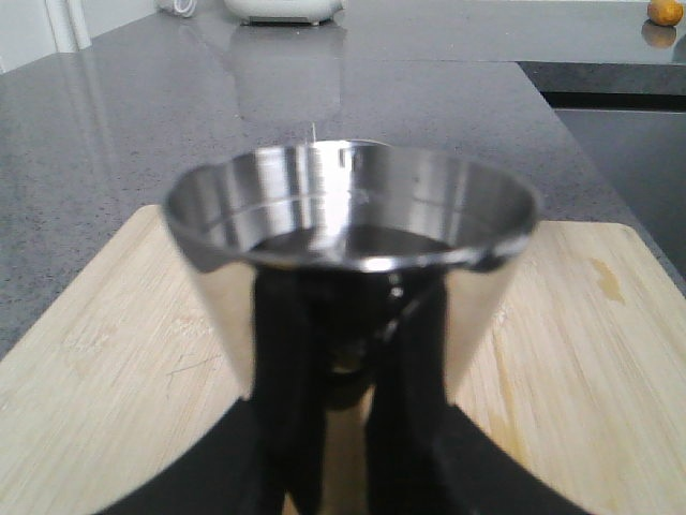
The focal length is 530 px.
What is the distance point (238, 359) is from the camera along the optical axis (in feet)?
0.244

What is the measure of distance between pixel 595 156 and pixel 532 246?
0.588 m

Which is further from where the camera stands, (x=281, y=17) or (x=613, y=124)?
(x=281, y=17)

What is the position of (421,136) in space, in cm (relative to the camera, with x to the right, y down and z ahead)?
(6.9, -8.7, 46.4)

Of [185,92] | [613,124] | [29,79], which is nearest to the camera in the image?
[185,92]

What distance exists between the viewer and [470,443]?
0.074 metres

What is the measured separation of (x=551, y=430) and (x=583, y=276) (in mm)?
97

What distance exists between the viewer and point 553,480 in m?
0.161

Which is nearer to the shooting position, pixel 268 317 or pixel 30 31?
pixel 268 317

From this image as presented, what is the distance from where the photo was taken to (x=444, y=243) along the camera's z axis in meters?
0.127

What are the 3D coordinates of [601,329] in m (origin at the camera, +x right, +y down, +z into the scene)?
(0.105, 0.038, 0.217)

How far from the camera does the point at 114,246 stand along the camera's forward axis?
0.894ft

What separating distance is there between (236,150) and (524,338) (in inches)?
11.70

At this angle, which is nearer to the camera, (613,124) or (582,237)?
(582,237)

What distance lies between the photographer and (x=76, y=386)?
0.192 meters

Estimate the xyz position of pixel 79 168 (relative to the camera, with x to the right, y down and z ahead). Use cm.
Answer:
(-20.0, -5.1, 40.3)

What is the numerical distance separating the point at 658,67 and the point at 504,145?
0.402 metres

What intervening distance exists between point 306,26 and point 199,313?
2.624ft

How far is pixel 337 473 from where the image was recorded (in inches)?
3.01

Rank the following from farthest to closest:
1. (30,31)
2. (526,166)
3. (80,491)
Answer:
(30,31)
(526,166)
(80,491)

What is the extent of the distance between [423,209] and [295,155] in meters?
0.034

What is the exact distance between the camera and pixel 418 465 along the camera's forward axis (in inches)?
2.97

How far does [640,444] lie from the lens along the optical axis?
0.171 m
